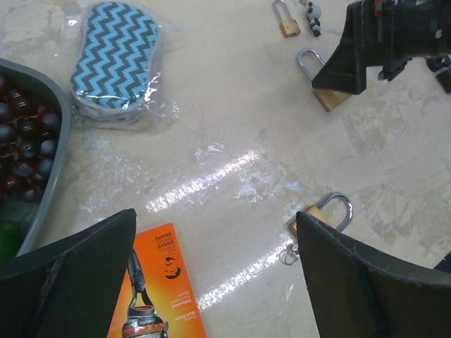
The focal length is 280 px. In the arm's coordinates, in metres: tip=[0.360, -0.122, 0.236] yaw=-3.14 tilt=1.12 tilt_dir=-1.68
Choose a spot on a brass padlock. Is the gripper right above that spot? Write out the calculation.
Brass padlock: at (340, 195)
Where the gripper would land: (181, 234)
Error right in the picture ~ 0.245 m
Error up in the picture ~ 0.063 m
Picture right, in the arm's axes = (cos(yaw), sin(yaw)) = (cos(-3.14), sin(-3.14)) = (-1.000, -0.002)
Picture up, in the arm's axes = (-sin(yaw), cos(yaw)) = (0.002, -1.000)
Move = error right * picture right + error up * picture up = 0.245 * (-1.000, -0.002) + 0.063 * (0.002, -1.000) = (-0.245, -0.063) m
New position = tip + move = (0.360, -0.122) + (-0.245, -0.063) = (0.115, -0.185) m
Distance to move = sqrt((-0.245)**2 + (-0.063)**2) = 0.253 m
Lined up (within 0.02 m)? 0.253 >= 0.02, so no
